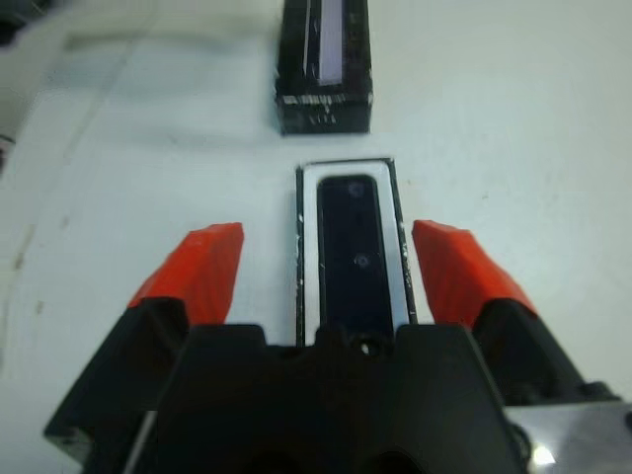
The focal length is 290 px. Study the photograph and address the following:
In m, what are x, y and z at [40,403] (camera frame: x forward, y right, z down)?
(0.129, -0.128, 0.067)

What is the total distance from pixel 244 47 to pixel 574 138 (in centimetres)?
22.5

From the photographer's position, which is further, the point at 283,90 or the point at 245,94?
the point at 245,94

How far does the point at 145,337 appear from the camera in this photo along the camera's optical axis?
69 millimetres

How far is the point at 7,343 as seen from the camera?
0.14 m

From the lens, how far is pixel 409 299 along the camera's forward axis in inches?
4.87

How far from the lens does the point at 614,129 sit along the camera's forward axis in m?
0.17

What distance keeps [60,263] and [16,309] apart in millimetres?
30

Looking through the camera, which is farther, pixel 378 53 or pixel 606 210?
pixel 378 53

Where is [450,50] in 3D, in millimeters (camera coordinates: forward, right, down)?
(204, 87, -143)

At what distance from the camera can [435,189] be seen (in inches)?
6.54

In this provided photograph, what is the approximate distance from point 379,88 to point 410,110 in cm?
2.7

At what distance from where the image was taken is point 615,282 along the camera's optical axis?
142 millimetres

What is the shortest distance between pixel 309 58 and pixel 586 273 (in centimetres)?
18.6

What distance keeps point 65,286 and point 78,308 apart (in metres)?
0.01

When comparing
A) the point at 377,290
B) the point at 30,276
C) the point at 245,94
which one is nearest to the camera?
the point at 377,290

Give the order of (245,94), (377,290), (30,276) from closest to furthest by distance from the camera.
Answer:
1. (377,290)
2. (30,276)
3. (245,94)

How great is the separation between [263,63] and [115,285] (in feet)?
0.57

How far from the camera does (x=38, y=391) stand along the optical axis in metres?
0.13

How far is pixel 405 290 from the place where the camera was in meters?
0.12

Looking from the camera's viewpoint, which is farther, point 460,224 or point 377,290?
point 460,224

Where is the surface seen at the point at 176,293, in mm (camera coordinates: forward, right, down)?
(76, -39, 10)

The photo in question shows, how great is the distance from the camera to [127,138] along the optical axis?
7.20 inches
